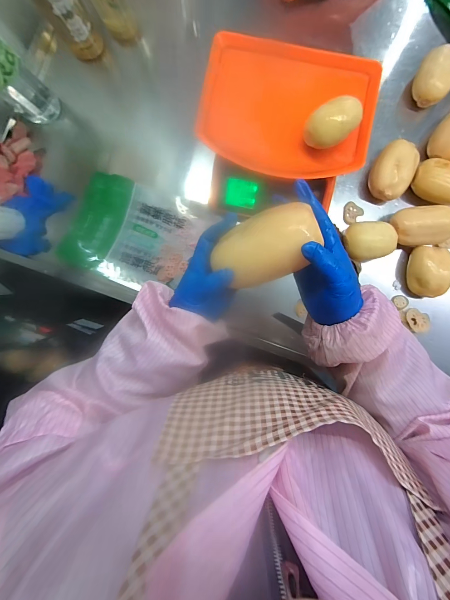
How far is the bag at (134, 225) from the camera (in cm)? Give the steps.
Edges: (76, 211), (189, 259)
Physical size ~ 25.2 cm
Size in pixels = sqrt((189 - 76)**2 + (259 - 211)**2) = 123 px
Focal length ~ 280 px
Distance = focal length * physical size / size in pixels = 280 * 25.2 / 123 = 57.4 cm
